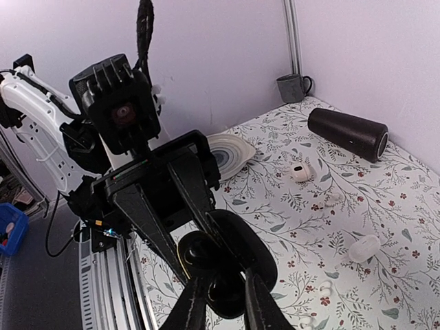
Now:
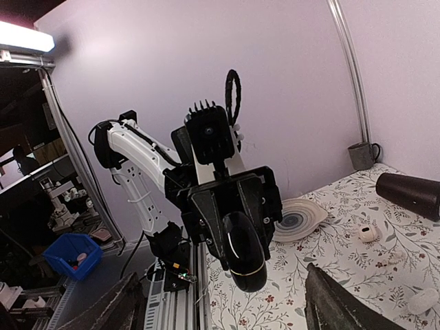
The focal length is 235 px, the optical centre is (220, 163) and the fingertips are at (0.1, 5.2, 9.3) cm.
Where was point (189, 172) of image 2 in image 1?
[91, 130]
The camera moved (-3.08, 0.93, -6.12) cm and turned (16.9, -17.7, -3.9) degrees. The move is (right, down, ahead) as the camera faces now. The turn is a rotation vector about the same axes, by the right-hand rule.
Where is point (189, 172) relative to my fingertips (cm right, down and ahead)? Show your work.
Match in image 1: (91, 130)
Lens distortion: too large to triangulate
Depth by eye ≈ 34.0 cm
Right of the camera ≈ -4.6 cm
Down from the camera ≈ 1.2 cm
From the fingertips = (right, down, depth) − fingertips = (-4.6, 1.2, 34.0) − (0.1, 5.2, 9.3) = (-4.7, -4.0, 24.7) cm
Between the fingers? no
